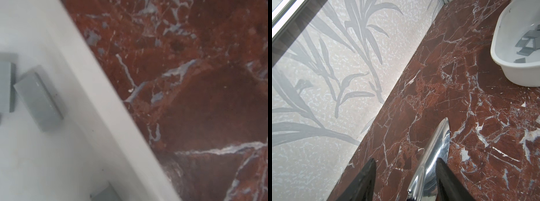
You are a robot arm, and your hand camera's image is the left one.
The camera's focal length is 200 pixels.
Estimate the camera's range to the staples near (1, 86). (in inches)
4
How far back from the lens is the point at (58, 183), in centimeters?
10
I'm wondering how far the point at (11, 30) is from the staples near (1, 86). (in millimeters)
27
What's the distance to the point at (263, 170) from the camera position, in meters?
0.13
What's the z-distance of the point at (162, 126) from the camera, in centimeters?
12
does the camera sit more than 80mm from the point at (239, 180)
yes
